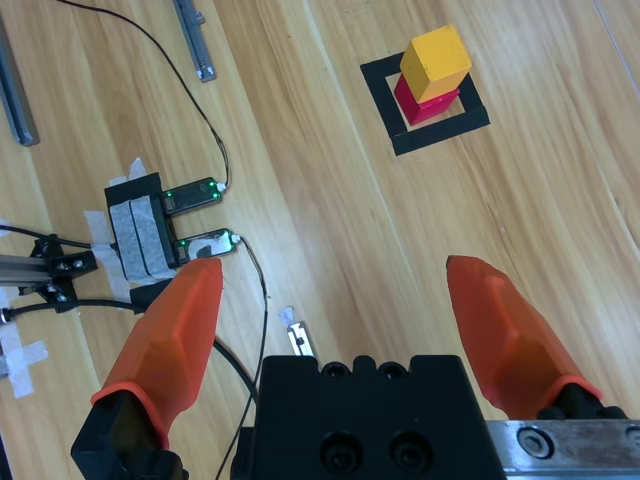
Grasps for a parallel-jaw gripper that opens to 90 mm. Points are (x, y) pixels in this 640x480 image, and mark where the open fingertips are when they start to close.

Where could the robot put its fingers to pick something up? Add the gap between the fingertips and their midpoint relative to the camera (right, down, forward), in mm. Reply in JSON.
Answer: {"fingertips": [[391, 99], [473, 54]], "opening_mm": 86, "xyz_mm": [100, -152, 345]}

